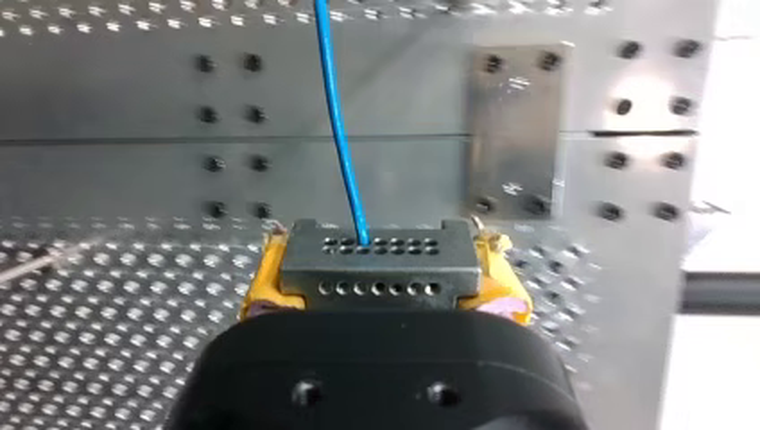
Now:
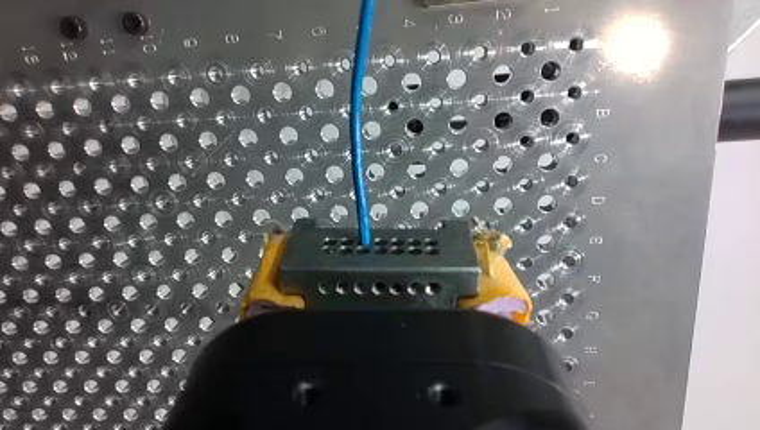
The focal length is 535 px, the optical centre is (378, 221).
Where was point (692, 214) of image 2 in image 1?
[660, 373]
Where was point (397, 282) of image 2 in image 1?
moved
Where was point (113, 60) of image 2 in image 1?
[242, 231]
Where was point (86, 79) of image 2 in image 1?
[220, 242]
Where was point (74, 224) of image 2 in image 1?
[192, 341]
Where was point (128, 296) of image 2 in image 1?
hidden
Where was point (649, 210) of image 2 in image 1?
[628, 368]
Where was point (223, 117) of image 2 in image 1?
hidden
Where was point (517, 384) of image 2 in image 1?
on the gripper
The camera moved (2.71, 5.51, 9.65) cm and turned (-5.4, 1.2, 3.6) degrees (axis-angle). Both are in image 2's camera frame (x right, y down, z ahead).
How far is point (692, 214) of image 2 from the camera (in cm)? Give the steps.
Same point in image 1: (660, 373)
Lens distortion: small
Corrected for the turn = (660, 373) rotated by (5.4, -1.2, -3.6) degrees = (647, 302)
Parallax in y = 302 - 214 = 88 px
Pixels from centre = 302 - 221 = 81 px
Depth = (focal length * move down - pixels from centre * move ahead) / parallax = (535 * 5.51 - 81 * 9.65) / 88 = (2947.85 - 781.65) / 88 = 2166.2 / 88 = 24.6 cm
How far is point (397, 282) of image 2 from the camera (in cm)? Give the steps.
Same point in image 1: it moved, so can't triangulate
Depth by eye ~ 11.3 cm
